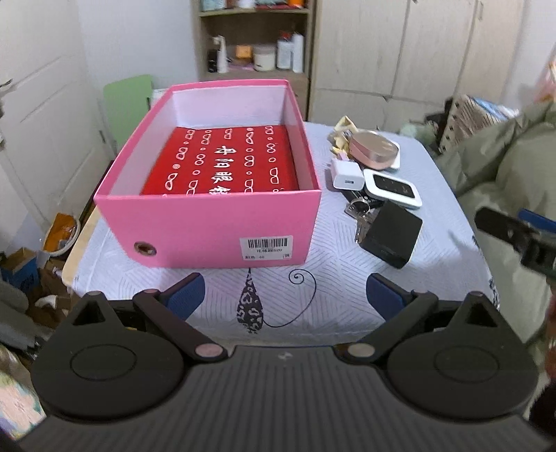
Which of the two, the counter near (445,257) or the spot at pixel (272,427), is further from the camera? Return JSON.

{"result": "counter near (445,257)"}

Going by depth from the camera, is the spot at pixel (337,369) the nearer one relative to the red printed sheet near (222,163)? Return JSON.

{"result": true}

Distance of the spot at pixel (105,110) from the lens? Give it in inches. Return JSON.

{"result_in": 52.2}

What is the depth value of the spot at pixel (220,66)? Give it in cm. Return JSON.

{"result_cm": 104.1}

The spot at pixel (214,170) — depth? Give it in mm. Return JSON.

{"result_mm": 352}

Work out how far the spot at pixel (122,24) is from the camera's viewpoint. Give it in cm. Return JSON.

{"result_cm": 96.1}

